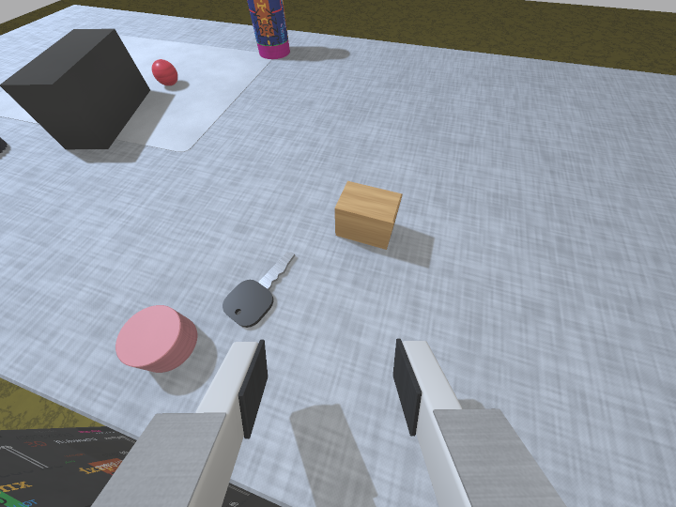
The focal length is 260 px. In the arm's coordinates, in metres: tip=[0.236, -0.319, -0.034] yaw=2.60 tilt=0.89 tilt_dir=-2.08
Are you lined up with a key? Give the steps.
Key: at (254, 296)
Going straight down, the gripper lands at: (332, 368)
Error right in the picture ≈ -0.051 m
Error up in the picture ≈ 0.044 m
Picture right, in the arm's axes = (cos(yaw), sin(yaw)) = (cos(2.60), sin(2.60)) = (-0.857, 0.516)
Picture up, in the arm's axes = (-sin(yaw), cos(yaw)) = (-0.516, -0.857)
Move = error right * picture right + error up * picture up = -0.051 * (-0.857, 0.516) + 0.044 * (-0.516, -0.857) = (0.021, -0.064) m
Target = tip + move = (0.236, -0.319) + (0.021, -0.064) = (0.257, -0.383) m
Distance to move = sqrt(0.021^2 + (-0.064)^2) = 0.067 m
Lined up (within 0.02 m)? 0.067 >= 0.02, so no
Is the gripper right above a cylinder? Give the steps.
Cylinder: at (156, 339)
Going straight down, the gripper lands at: (332, 368)
Error right in the picture ≈ -0.094 m
Error up in the picture ≈ 0.013 m
Picture right, in the arm's axes = (cos(yaw), sin(yaw)) = (cos(2.60), sin(2.60)) = (-0.857, 0.516)
Picture up, in the arm's axes = (-sin(yaw), cos(yaw)) = (-0.516, -0.857)
Move = error right * picture right + error up * picture up = -0.094 * (-0.857, 0.516) + 0.013 * (-0.516, -0.857) = (0.074, -0.060) m
Target = tip + move = (0.236, -0.319) + (0.074, -0.060) = (0.310, -0.379) m
Distance to move = sqrt(0.074^2 + (-0.060)^2) = 0.095 m
Lined up (within 0.02 m)? 0.095 >= 0.02, so no
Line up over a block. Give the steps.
Block: at (366, 214)
Going straight down, the gripper lands at: (332, 368)
Error right in the picture ≈ 0.022 m
Error up in the picture ≈ 0.087 m
Picture right, in the arm's axes = (cos(yaw), sin(yaw)) = (cos(2.60), sin(2.60)) = (-0.857, 0.516)
Picture up, in the arm's axes = (-sin(yaw), cos(yaw)) = (-0.516, -0.857)
Move = error right * picture right + error up * picture up = 0.022 * (-0.857, 0.516) + 0.087 * (-0.516, -0.857) = (-0.064, -0.063) m
Target = tip + move = (0.236, -0.319) + (-0.064, -0.063) = (0.172, -0.382) m
Distance to move = sqrt((-0.064)^2 + (-0.063)^2) = 0.090 m
Lined up before moving (within 0.02 m)? 0.090 >= 0.02, so no
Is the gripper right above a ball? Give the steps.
Ball: at (164, 72)
Going straight down, the gripper lands at: (332, 368)
Error right in the picture ≈ -0.194 m
Error up in the picture ≈ 0.316 m
Picture right, in the arm's axes = (cos(yaw), sin(yaw)) = (cos(2.60), sin(2.60)) = (-0.857, 0.516)
Picture up, in the arm's axes = (-sin(yaw), cos(yaw)) = (-0.516, -0.857)
Move = error right * picture right + error up * picture up = -0.194 * (-0.857, 0.516) + 0.316 * (-0.516, -0.857) = (0.003, -0.371) m
Target = tip + move = (0.236, -0.319) + (0.003, -0.371) = (0.239, -0.690) m
Distance to move = sqrt(0.003^2 + (-0.371)^2) = 0.371 m
Lined up (within 0.02 m)? 0.371 >= 0.02, so no
